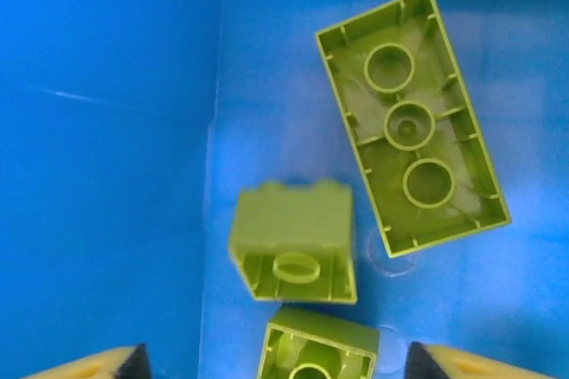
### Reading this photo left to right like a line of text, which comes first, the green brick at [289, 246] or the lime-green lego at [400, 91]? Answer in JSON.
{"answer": "the green brick"}

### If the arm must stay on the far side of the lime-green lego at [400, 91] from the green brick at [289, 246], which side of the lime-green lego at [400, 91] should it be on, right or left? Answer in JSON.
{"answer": "right"}

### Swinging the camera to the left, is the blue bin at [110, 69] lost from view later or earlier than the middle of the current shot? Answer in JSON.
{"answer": "later"}

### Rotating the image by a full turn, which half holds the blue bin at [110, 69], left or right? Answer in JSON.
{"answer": "left"}

